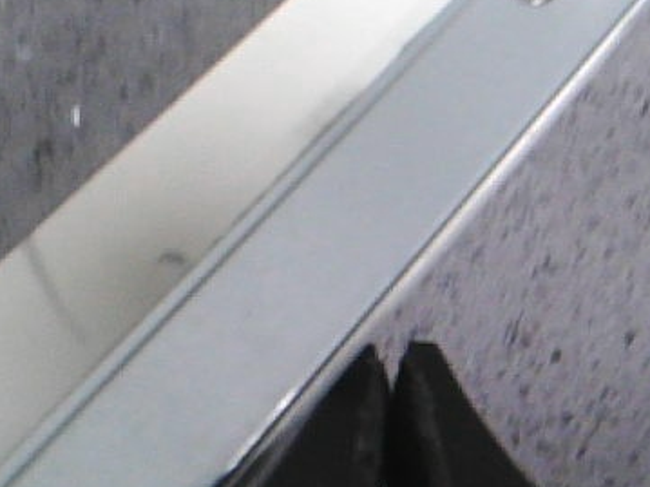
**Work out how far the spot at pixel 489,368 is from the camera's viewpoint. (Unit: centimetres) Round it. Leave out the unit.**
19

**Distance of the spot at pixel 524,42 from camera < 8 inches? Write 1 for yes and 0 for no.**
1

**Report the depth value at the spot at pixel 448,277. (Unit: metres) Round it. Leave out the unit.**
0.19

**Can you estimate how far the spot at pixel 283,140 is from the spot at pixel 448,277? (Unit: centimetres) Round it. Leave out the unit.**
6

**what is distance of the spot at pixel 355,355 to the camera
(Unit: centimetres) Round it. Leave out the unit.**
11

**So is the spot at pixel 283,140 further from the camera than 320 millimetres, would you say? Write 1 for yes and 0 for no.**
0

